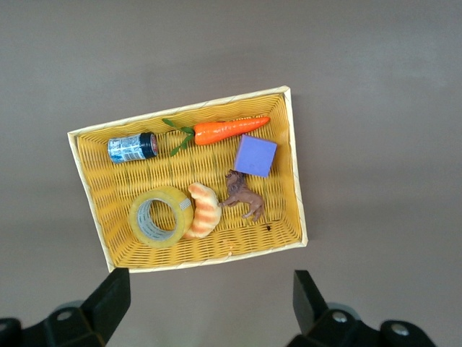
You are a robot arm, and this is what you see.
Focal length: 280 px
Query: If the goal is to get the tape nearer the photo's vertical midline, should I tap its right or left side?
Result: left
Query: Swiping the tape toward the gripper: left or right, from the camera's view?
Result: right
